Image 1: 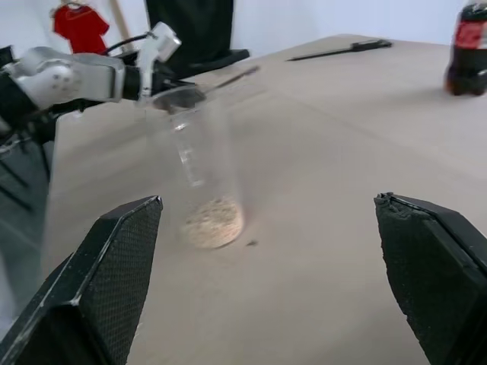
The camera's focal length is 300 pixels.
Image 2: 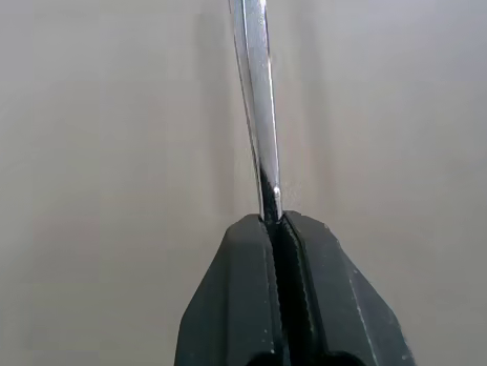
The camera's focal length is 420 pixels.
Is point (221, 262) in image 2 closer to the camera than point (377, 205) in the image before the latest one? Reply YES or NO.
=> YES.
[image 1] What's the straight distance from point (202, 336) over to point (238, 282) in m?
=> 0.046 meters.
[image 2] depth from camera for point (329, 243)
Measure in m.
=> 0.076 meters.
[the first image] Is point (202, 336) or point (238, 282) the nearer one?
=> Point (202, 336).
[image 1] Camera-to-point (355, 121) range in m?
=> 0.405 meters.
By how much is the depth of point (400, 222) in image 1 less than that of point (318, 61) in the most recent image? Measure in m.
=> 0.075 meters.
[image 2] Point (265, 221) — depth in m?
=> 0.093 meters.
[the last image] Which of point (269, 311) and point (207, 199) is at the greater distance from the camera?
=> Point (207, 199).
